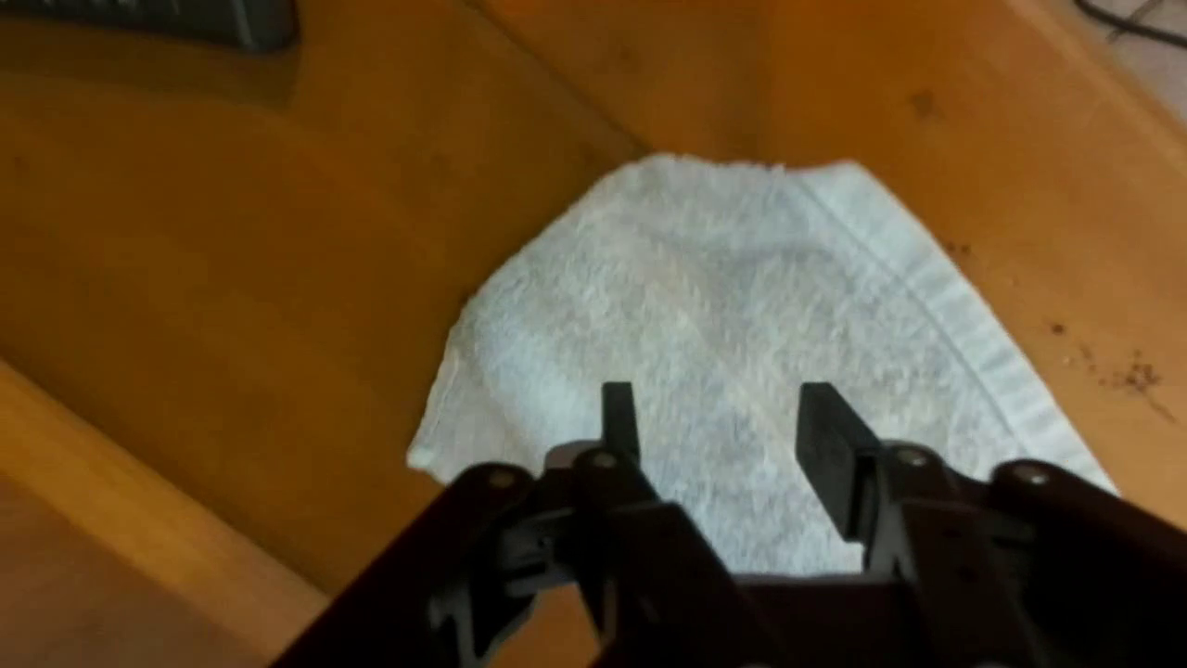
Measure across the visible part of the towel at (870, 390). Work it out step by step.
Actual size ≈ 19.2 cm
Edges: (494, 274), (1094, 460)
Apparent size = sqrt((1094 - 494)^2 + (460 - 274)^2) = 628 px
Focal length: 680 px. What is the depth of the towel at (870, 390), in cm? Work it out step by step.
Distance from the camera = focal length * actual size / apparent size = 680 * 19.2 / 628 = 20.8 cm
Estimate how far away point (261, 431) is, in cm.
32.3
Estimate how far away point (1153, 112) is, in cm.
15.3
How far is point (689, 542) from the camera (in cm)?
9.5
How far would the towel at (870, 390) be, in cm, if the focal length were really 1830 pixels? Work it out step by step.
Distance from the camera = focal length * actual size / apparent size = 1830 * 19.2 / 628 = 55.9 cm
